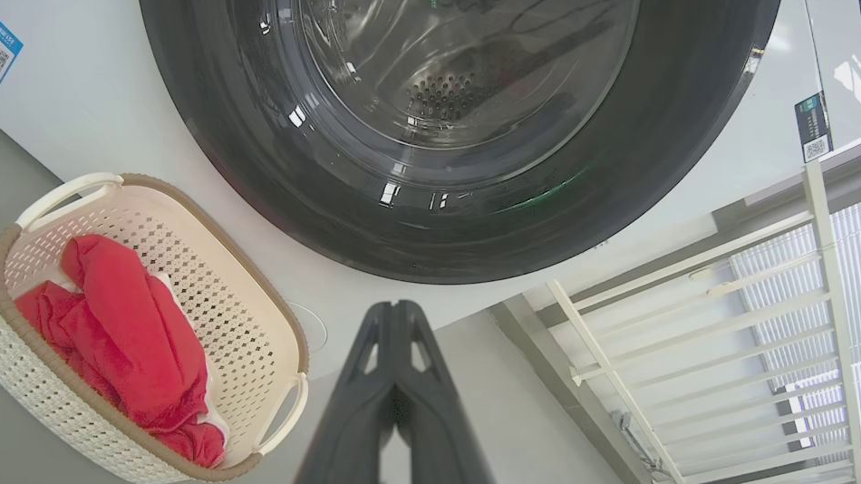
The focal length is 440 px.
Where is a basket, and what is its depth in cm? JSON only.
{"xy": [137, 209], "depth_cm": 47.1}
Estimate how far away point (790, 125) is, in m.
0.377
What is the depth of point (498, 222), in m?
0.432
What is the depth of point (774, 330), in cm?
150.9
